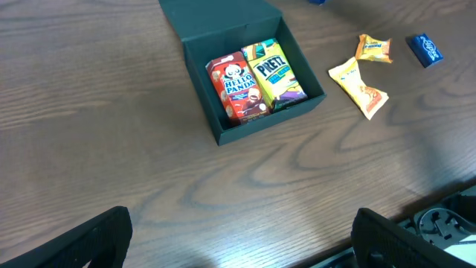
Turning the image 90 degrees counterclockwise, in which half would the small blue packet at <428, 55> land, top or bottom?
top
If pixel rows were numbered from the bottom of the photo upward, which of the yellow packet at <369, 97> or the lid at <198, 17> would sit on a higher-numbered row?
the lid
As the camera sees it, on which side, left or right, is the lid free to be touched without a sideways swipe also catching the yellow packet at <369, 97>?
left
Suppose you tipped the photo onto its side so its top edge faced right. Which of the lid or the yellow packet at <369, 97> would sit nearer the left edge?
the yellow packet
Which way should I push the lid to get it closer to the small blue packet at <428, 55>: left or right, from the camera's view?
right
